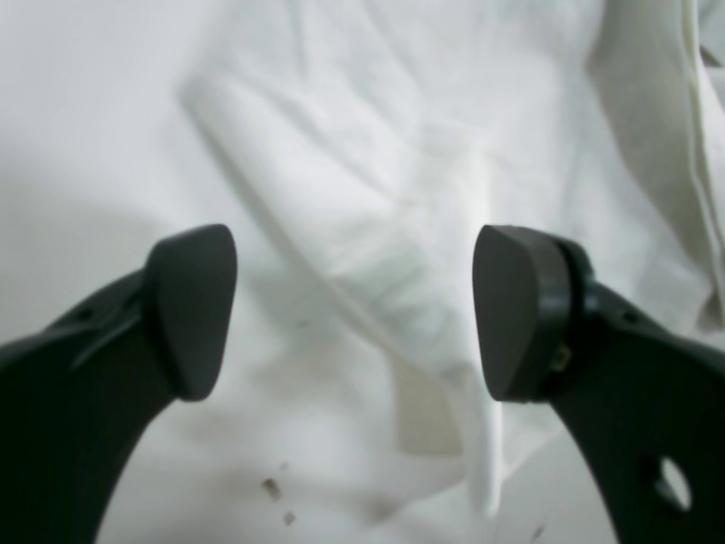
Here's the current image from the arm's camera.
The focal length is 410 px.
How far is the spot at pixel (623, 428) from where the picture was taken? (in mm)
67 millimeters
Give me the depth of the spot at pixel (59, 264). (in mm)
198 millimeters
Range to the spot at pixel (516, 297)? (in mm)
83 millimeters
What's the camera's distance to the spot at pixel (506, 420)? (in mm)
186 millimeters
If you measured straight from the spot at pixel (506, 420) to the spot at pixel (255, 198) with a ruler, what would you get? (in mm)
156 millimeters
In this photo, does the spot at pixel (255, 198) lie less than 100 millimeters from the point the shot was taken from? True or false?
false
